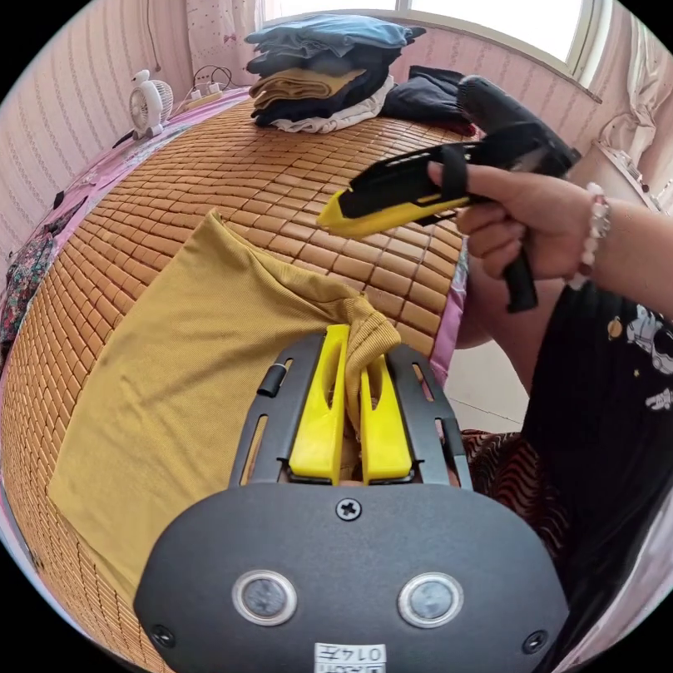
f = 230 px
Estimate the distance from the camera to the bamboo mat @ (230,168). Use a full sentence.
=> Looking through the camera, the bamboo mat @ (230,168) is about 0.320 m away.
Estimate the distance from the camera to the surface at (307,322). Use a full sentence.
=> Looking through the camera, the surface at (307,322) is about 0.186 m away.
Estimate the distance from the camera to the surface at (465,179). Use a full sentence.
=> Looking through the camera, the surface at (465,179) is about 0.104 m away.
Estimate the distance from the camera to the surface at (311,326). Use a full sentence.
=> Looking through the camera, the surface at (311,326) is about 0.185 m away.
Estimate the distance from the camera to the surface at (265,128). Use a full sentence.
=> Looking through the camera, the surface at (265,128) is about 0.390 m away.
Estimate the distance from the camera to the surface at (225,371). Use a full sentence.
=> Looking through the camera, the surface at (225,371) is about 0.182 m away.
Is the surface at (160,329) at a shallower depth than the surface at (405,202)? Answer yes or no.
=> no
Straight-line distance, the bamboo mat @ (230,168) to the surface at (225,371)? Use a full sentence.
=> A string stretched from the bamboo mat @ (230,168) to the surface at (225,371) would measure 0.356 m.
